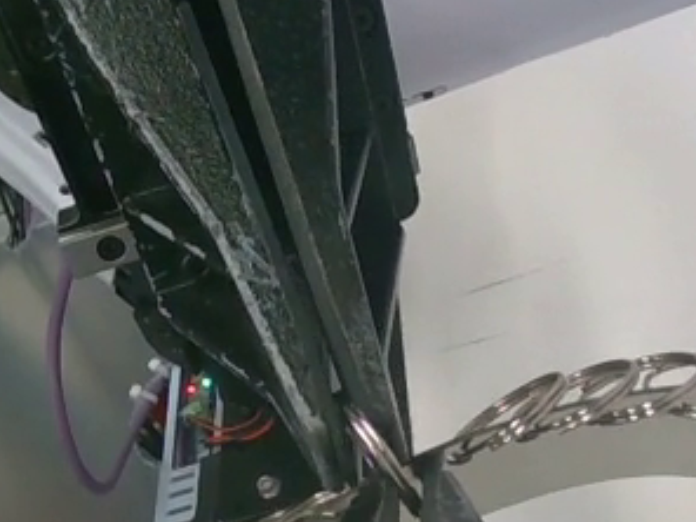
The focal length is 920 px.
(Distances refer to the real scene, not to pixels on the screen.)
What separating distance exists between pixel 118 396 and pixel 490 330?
264 millimetres

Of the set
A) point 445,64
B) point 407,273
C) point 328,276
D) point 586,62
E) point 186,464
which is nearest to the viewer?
point 328,276

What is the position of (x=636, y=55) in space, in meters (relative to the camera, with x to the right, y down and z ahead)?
(0.204, -0.145, 0.659)

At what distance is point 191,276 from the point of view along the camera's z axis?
0.600 ft

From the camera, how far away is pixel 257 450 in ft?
1.782

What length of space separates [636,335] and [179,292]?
0.370 meters

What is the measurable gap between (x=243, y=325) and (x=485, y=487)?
5.5 cm

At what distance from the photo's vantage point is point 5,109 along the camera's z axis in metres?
0.477

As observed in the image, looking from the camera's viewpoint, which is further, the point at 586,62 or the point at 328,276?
the point at 586,62

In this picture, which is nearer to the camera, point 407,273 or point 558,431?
point 558,431

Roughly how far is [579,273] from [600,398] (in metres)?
0.412

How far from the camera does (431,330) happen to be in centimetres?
56.3

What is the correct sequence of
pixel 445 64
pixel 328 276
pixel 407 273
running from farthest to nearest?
pixel 445 64
pixel 407 273
pixel 328 276

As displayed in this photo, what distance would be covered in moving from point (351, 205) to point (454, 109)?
55.6 centimetres

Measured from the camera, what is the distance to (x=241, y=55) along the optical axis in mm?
149

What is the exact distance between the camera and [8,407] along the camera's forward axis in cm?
67.3

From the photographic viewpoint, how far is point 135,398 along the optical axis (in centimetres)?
62.1

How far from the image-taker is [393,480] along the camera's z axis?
0.443ft

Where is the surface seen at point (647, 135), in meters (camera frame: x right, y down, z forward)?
(0.196, -0.082, 0.600)

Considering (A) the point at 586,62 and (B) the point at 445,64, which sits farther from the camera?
(B) the point at 445,64

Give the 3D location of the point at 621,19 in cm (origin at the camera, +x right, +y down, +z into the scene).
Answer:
(22.5, -19.6, 76.7)

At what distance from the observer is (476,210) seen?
2.030 feet
